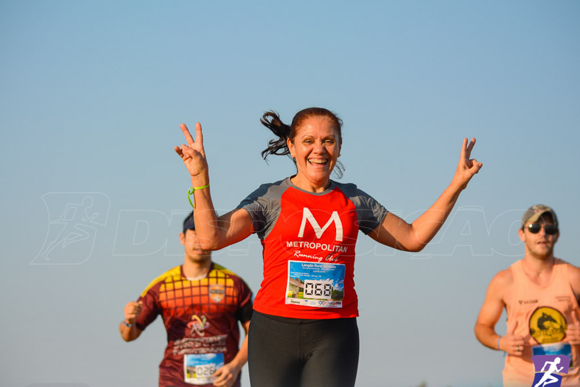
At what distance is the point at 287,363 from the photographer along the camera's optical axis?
8.08 m

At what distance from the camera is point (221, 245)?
26.9 ft

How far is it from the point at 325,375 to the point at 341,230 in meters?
0.82

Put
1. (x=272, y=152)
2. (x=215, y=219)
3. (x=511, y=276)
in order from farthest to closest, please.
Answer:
(x=511, y=276), (x=272, y=152), (x=215, y=219)

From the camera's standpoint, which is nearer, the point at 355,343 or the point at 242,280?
the point at 355,343

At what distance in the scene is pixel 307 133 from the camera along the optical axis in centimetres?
865

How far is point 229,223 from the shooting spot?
27.0 ft

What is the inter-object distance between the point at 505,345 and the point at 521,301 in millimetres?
629

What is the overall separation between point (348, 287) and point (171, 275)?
21.9 ft

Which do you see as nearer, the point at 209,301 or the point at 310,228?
the point at 310,228

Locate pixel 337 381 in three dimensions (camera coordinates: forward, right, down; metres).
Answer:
(7.99, 0.26, 1.02)

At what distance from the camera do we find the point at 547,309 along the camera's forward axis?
42.0 ft

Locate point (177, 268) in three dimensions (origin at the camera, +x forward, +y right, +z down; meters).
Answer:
(14.93, -1.14, 0.76)

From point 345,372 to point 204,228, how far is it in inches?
43.7

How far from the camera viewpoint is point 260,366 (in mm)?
8188

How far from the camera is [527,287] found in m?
13.0

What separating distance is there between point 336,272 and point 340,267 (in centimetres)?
4

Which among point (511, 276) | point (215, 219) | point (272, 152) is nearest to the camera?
point (215, 219)

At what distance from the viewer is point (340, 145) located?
8.76 metres

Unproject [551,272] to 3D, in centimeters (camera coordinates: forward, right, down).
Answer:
(1315, 234, 71)

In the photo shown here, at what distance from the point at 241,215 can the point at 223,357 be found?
5742mm

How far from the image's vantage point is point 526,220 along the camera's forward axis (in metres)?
13.3
